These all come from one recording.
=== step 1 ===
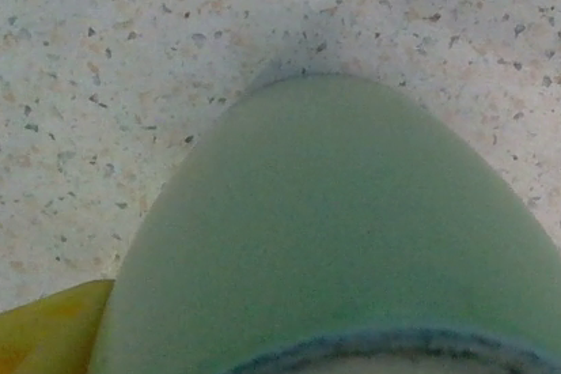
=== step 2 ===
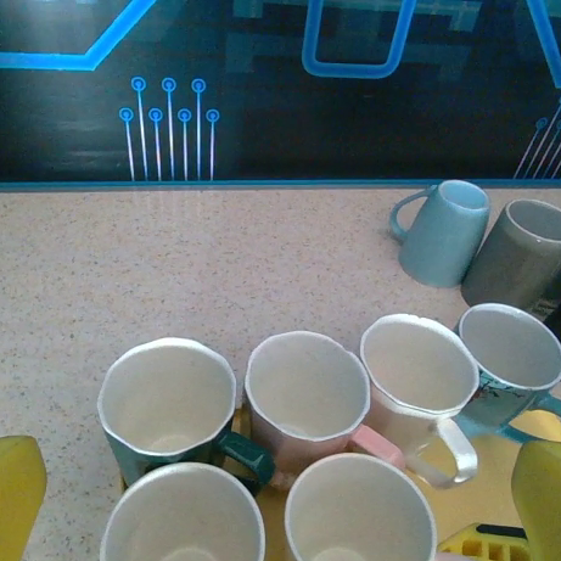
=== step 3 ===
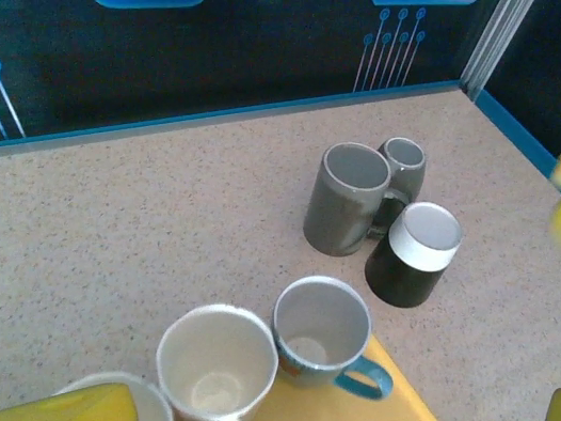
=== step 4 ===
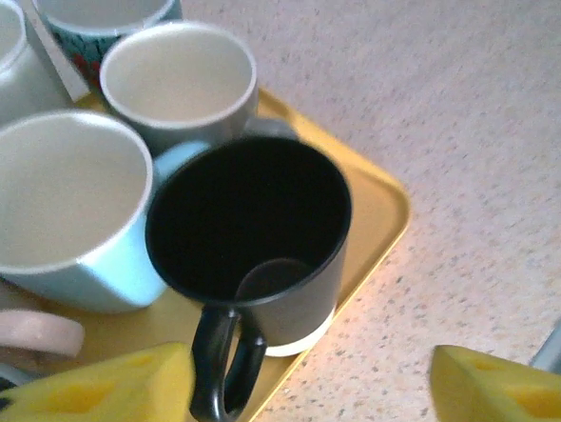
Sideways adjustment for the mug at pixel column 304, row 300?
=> 2 millimetres to the left
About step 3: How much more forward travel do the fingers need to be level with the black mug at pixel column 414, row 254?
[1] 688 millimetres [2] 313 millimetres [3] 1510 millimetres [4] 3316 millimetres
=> [2] 313 millimetres
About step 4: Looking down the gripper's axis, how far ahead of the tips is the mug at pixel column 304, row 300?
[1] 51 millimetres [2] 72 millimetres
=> [1] 51 millimetres
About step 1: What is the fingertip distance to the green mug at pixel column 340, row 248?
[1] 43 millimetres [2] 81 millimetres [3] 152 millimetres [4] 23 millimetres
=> [1] 43 millimetres
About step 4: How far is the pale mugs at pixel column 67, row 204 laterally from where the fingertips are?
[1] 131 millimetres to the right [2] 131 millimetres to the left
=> [2] 131 millimetres to the left
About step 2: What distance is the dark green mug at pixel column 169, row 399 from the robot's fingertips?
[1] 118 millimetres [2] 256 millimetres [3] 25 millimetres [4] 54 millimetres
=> [2] 256 millimetres
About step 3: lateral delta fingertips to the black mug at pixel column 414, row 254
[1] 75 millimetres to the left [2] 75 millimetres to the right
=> [2] 75 millimetres to the right
